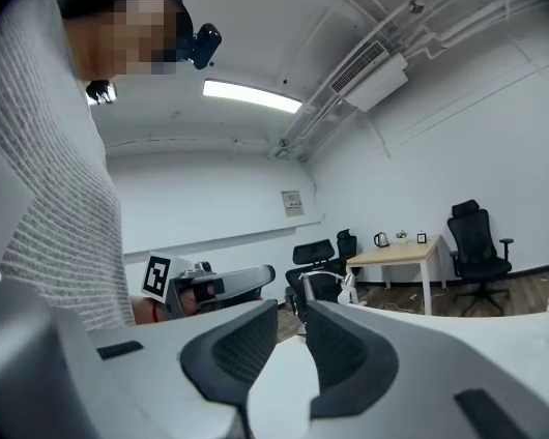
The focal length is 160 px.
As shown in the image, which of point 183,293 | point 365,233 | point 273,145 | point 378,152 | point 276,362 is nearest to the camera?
point 183,293

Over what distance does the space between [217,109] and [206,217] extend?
1704mm

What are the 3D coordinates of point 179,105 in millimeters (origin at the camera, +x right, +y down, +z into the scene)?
(-1367, -1621, 1794)

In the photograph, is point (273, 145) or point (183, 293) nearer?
point (183, 293)

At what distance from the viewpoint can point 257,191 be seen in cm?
298.7

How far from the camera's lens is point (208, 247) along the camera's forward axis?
2.426m

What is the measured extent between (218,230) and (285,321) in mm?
1790

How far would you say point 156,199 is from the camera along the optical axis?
7.237 feet

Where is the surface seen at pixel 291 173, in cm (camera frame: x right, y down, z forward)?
(37.7, -104.0, 344.5)

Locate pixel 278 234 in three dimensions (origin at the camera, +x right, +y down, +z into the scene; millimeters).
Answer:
(68, 287, 2987)

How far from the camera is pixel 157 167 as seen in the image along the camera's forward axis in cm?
229.3

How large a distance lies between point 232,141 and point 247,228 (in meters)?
1.479

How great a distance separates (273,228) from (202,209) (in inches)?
51.47

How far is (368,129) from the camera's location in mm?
2141

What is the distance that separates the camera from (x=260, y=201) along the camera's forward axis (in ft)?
9.729

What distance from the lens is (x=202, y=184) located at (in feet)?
8.427

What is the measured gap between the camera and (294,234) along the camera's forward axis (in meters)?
3.134

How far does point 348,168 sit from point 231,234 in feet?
7.871

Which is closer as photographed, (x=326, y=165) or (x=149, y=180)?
(x=149, y=180)

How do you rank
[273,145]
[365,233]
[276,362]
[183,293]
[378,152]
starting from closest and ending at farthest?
[183,293], [276,362], [378,152], [365,233], [273,145]

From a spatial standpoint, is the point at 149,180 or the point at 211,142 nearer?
the point at 149,180

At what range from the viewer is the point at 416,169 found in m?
1.593

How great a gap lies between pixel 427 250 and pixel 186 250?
3.027 meters
